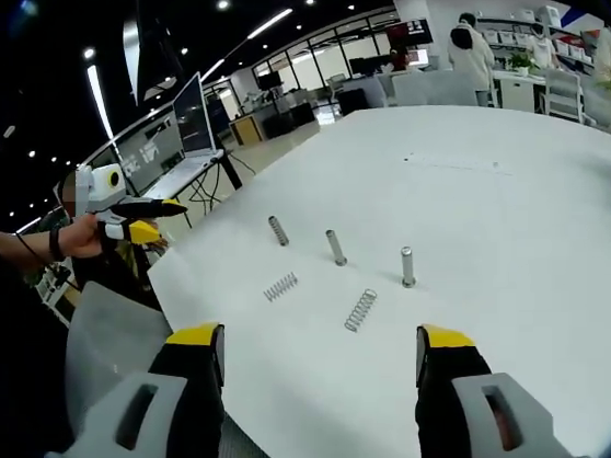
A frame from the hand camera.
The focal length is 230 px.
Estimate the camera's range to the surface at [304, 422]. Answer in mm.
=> 172
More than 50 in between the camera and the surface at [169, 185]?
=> no
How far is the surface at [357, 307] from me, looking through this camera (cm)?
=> 26.2
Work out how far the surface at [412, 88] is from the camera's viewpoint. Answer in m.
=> 0.944
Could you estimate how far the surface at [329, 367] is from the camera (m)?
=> 0.215
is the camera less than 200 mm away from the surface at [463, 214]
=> no
